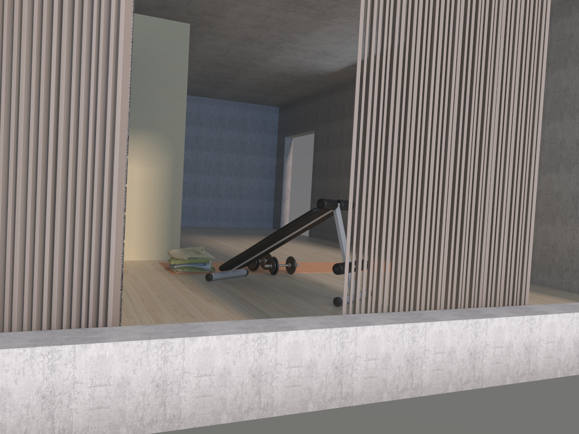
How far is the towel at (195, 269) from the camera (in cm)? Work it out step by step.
Endpoints: (171, 270), (215, 268)
Real size ≈ 41.5 cm
Apparent size = √((215 − 171)² + (270 − 268)²) = 44 px
Focal length ≈ 500 px
Distance = focal length × real size / apparent size = 500 × 41.5 / 44 = 471.6 cm
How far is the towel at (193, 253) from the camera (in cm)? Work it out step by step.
Endpoints: (168, 254), (209, 253)
Real size ≈ 38.4 cm
Apparent size = √((209 − 168)² + (254 − 253)²) = 41 px
Distance = focal length × real size / apparent size = 500 × 38.4 / 41 = 468.3 cm
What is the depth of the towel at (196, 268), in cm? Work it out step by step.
Endpoints: (173, 270), (214, 268)
Real size ≈ 39.7 cm
Apparent size = √((214 − 173)² + (270 − 268)²) = 41 px
Distance = focal length × real size / apparent size = 500 × 39.7 / 41 = 484.1 cm
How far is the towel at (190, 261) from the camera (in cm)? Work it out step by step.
Endpoints: (168, 261), (210, 260)
Real size ≈ 39.5 cm
Apparent size = √((210 − 168)² + (261 − 260)²) = 42 px
Distance = focal length × real size / apparent size = 500 × 39.5 / 42 = 470.2 cm
